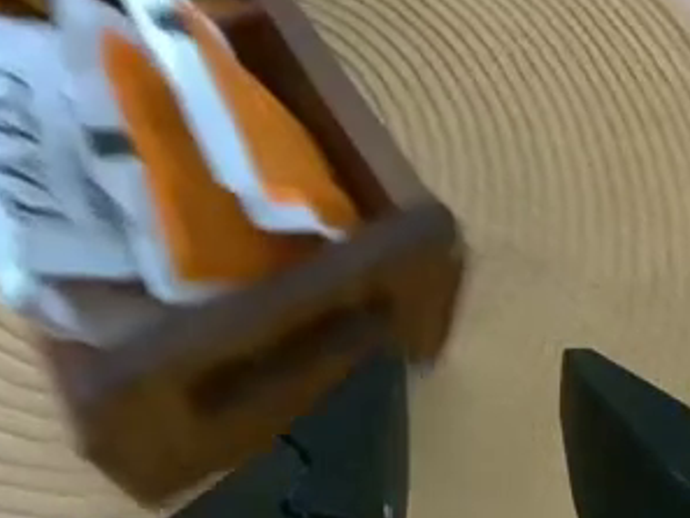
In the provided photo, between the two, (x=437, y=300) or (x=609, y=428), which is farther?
(x=437, y=300)

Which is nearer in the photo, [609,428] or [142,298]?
[609,428]

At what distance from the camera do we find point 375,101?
9.03 inches

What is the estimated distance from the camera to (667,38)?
9.62 inches

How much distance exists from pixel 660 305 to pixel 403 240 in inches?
3.70

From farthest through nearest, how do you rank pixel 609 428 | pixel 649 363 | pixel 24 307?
1. pixel 649 363
2. pixel 24 307
3. pixel 609 428

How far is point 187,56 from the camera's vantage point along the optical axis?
0.134 meters

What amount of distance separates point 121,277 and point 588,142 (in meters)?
0.149

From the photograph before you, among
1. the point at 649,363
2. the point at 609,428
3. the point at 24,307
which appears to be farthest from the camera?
the point at 649,363

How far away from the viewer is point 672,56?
0.240 meters

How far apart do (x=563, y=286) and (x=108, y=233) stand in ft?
0.390

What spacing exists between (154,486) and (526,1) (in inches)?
7.63

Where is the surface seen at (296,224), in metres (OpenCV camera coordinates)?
(-0.008, -0.006, 0.137)

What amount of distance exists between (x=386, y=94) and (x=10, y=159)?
0.405 feet

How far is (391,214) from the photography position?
0.144m

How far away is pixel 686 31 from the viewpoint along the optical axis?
0.245 m

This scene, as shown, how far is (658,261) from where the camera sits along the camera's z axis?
20.2cm

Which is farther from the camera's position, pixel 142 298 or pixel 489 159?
pixel 489 159

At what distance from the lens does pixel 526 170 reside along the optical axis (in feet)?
0.712

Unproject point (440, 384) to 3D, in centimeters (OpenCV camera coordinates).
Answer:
(2.4, 3.1, 18.5)

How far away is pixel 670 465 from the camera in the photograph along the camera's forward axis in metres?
0.068

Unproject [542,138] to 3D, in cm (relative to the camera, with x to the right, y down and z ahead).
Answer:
(6.0, -3.7, 22.3)
